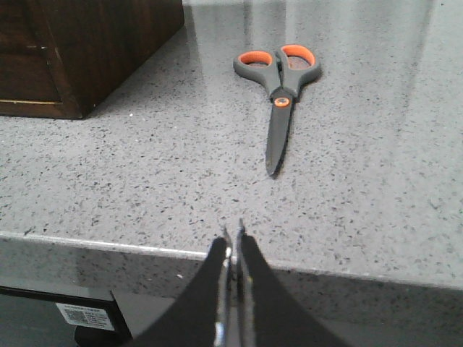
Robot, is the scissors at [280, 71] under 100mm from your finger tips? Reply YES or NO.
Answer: NO.
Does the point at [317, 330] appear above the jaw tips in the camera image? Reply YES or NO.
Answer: NO.
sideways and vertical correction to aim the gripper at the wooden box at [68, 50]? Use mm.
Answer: Left 119mm; up 58mm.
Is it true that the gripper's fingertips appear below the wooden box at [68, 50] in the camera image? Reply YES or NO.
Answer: YES.
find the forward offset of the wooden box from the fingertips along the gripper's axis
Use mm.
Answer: Approximately 176mm.
